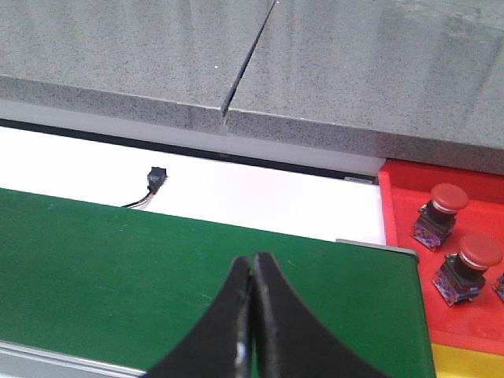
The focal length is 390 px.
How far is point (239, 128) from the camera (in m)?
0.51
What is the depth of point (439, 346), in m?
0.34
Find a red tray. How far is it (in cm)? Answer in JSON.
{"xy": [468, 324], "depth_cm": 39.0}
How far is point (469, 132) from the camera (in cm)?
48.1
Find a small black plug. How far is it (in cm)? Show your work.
Pixel: (156, 177)
Opposite edges: (149, 191), (161, 168)
Size in pixels = √((161 − 149)² + (191 − 168)²) = 26 px
True size ≈ 3.5 cm
Depth = focal length × true size ÷ size in pixels = 390 × 3.5 ÷ 26 = 52.5 cm
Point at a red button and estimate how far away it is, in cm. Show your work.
Pixel: (449, 196)
Opposite edges: (438, 185), (461, 208)
Size in pixels = √((461 − 438)² + (208 − 185)²) = 33 px
True size ≈ 3.4 cm
Depth = focal length × true size ÷ size in pixels = 390 × 3.4 ÷ 33 = 40.2 cm
